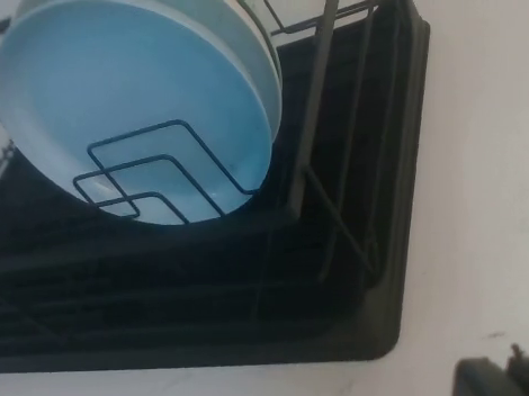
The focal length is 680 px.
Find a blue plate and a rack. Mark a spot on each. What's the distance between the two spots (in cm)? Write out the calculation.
Blue plate: at (88, 72), depth ≈ 43.7 cm
Rack: at (319, 244), depth ≈ 40.5 cm
Difference in the image plane ≈ 18.2 cm
Depth difference = 43.7 - 40.5 = 3.2 cm
Distance = √(difference in the image plane² + depth difference²) = √(18.2² + 3.2²) = 18.5 cm
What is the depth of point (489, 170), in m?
0.426
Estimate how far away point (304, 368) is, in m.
0.407
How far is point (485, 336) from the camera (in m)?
0.362
